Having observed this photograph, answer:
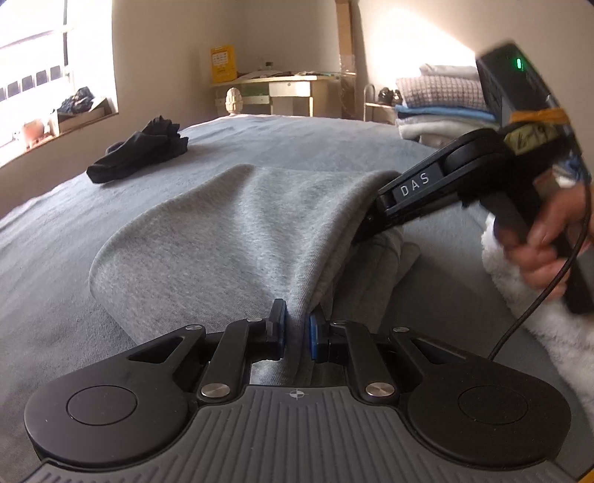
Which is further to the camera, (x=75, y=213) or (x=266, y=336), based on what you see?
(x=75, y=213)

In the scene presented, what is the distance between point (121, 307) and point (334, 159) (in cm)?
47.7

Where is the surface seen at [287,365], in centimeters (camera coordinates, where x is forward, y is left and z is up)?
(12.3, 0.6, -5.7)

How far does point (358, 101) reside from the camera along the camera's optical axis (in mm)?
1670

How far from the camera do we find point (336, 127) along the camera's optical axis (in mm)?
820

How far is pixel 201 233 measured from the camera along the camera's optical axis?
0.222 m

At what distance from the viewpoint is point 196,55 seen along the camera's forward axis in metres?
1.513

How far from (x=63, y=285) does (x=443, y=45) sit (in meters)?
2.098

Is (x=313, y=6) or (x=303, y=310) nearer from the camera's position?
(x=303, y=310)

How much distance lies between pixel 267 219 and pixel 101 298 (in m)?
0.158

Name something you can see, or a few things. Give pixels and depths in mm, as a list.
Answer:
- grey garment [230, 238]: 215 mm
- bed [334, 141]: 667 mm

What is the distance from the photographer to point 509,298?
0.693ft

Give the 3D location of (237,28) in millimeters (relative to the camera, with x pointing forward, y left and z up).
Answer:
(1681, 503, 1732)

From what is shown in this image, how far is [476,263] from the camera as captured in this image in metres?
0.265

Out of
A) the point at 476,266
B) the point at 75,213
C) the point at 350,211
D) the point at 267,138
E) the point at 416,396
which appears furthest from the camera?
the point at 267,138

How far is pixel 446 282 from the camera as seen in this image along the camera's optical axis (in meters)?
0.244

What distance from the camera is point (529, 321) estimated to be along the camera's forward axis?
182 millimetres

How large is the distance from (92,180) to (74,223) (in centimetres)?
20.0
